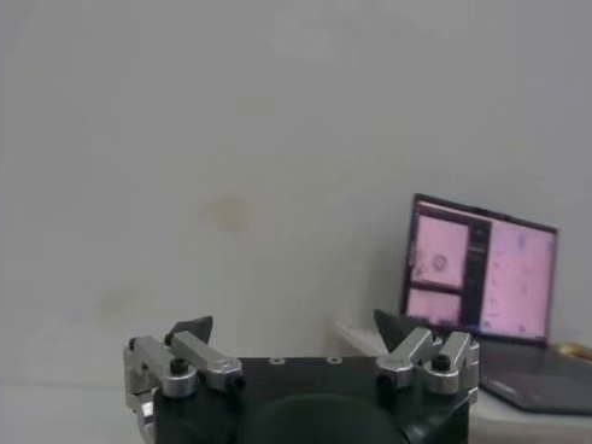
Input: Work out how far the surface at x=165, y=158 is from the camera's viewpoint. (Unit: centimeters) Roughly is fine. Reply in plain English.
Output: The z-distance from the camera to the surface at x=165, y=158 is 65 centimeters.
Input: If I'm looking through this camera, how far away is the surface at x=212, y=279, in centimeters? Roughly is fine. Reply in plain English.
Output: In this image, the depth of the surface at x=212, y=279 is roughly 67 centimeters.
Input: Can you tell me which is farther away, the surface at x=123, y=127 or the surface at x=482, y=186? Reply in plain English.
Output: Looking at the surface at x=123, y=127 and the surface at x=482, y=186, the one further back is the surface at x=482, y=186.
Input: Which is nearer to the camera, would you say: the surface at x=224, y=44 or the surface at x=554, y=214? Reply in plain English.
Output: In this photo, of the surface at x=224, y=44 and the surface at x=554, y=214, the one closer to the camera is the surface at x=224, y=44.
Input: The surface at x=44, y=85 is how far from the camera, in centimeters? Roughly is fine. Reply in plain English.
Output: Along the camera's viewing axis, the surface at x=44, y=85 is 59 centimeters out.
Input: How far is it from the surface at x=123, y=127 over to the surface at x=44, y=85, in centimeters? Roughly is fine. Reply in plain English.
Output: The surface at x=123, y=127 and the surface at x=44, y=85 are 13 centimeters apart.
